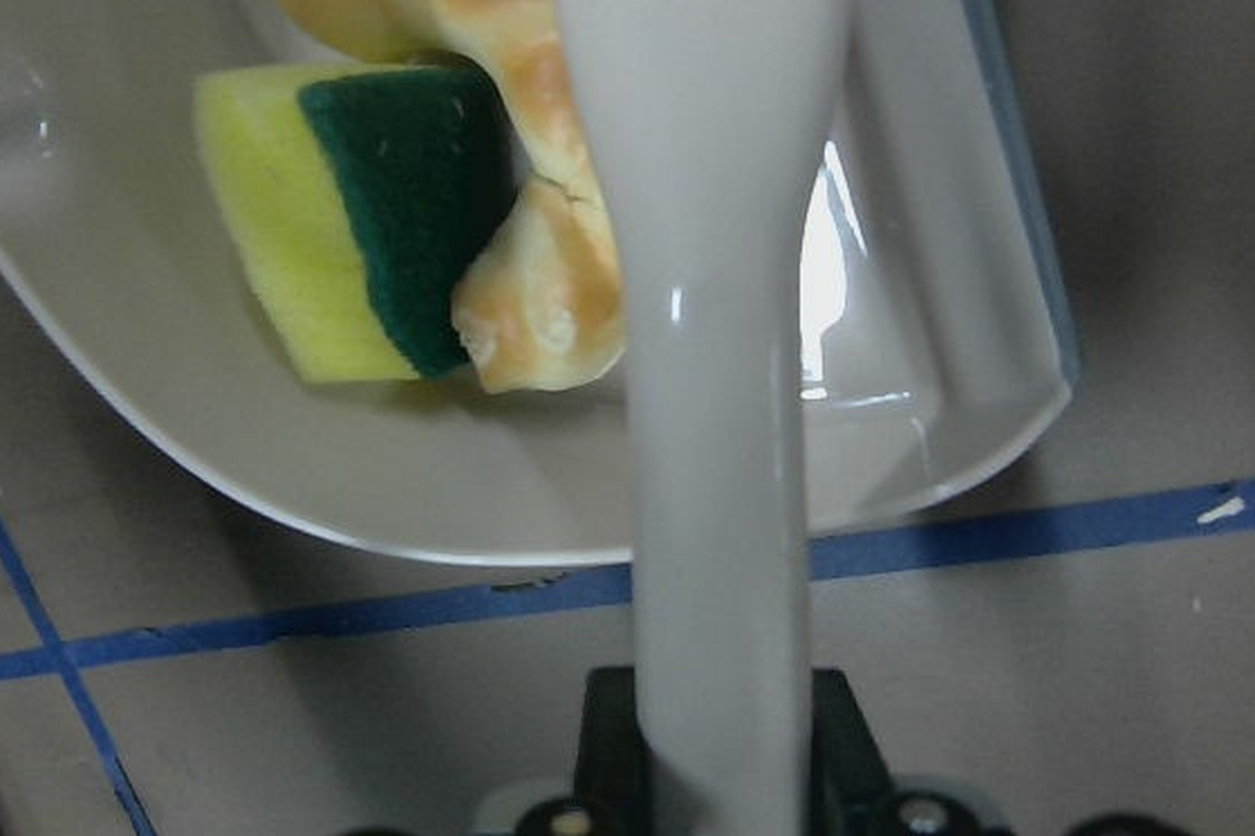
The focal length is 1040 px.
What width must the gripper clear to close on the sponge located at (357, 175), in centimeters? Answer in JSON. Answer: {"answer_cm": 5.0}
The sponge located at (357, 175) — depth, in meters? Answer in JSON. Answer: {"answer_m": 0.180}
